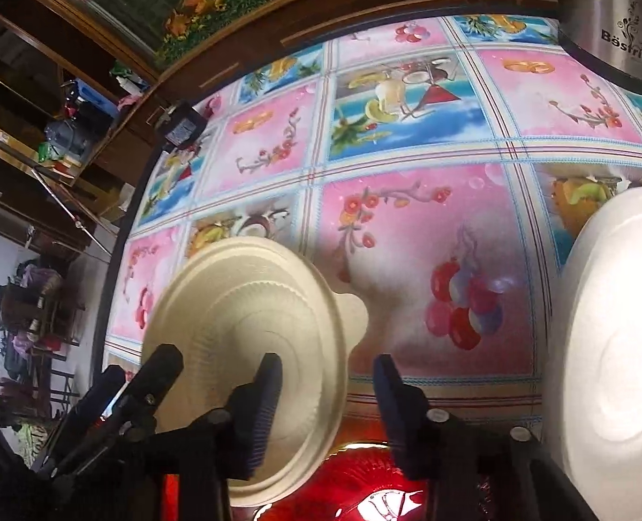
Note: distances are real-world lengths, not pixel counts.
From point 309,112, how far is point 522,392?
0.890 feet

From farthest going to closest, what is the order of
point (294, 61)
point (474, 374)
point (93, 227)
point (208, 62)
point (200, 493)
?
point (93, 227)
point (208, 62)
point (294, 61)
point (474, 374)
point (200, 493)

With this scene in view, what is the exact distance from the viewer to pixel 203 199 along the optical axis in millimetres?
272

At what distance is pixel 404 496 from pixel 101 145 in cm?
165.7

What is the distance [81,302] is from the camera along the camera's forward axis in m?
2.316

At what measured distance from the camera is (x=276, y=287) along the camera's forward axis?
0.570 ft

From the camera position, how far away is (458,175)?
159 mm

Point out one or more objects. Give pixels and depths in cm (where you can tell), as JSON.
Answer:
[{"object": "red ribbed plate", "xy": [346, 503], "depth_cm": 11.5}, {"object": "white plate", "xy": [628, 362]}]

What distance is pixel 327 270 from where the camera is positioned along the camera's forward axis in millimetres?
176

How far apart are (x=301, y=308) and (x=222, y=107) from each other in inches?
12.95

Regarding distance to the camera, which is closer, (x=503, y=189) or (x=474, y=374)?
(x=474, y=374)

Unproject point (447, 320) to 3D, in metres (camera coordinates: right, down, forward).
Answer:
(0.064, 0.029, 0.133)

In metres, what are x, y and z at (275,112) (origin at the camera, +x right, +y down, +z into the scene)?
(-0.048, -0.158, 0.275)

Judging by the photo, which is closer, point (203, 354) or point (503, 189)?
point (503, 189)

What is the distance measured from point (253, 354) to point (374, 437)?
0.305 feet

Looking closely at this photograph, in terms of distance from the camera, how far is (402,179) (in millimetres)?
175

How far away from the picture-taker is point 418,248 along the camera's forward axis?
0.154m

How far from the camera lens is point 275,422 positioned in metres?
0.152
